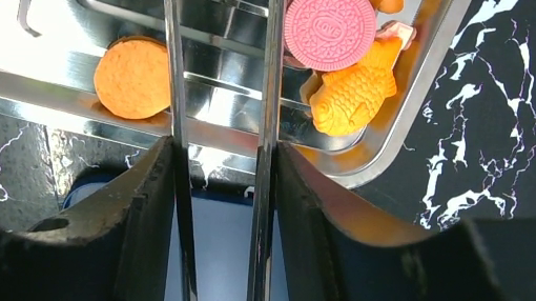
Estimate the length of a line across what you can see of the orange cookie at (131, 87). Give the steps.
Actual span ≈ 4.1 cm
Opposite edges: (129, 38), (133, 118)
Span in pixels = √((133 − 129)² + (118 − 38)²) = 80 px
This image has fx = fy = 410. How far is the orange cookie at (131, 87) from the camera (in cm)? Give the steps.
Depth = focal length × actual span / span in pixels = 410 × 4.1 / 80 = 21.0 cm
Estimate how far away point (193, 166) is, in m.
0.241
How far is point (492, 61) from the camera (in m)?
0.239
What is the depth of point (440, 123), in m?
0.249
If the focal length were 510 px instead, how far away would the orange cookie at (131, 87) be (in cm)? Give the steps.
Depth = focal length × actual span / span in pixels = 510 × 4.1 / 80 = 26.1 cm
